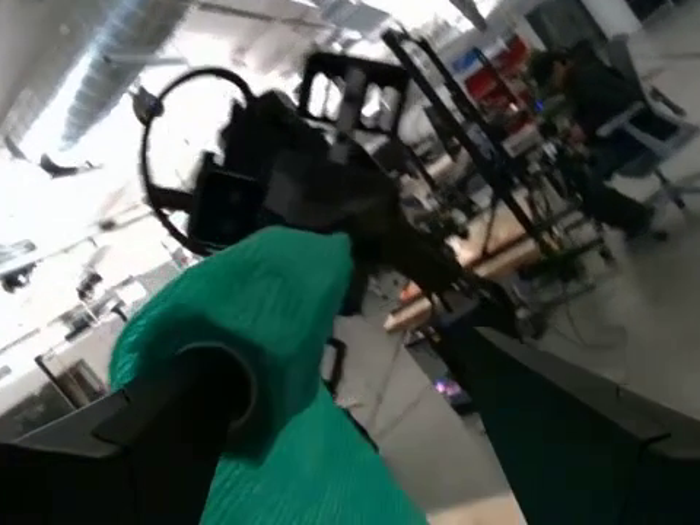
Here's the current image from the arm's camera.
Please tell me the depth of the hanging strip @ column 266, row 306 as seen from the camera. 9.5 cm
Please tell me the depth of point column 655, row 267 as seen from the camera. 267.1 cm
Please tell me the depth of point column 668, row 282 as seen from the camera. 250.2 cm
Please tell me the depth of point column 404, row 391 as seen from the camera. 315.4 cm
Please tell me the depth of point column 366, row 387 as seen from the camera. 348.5 cm
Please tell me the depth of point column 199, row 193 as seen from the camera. 25.3 cm
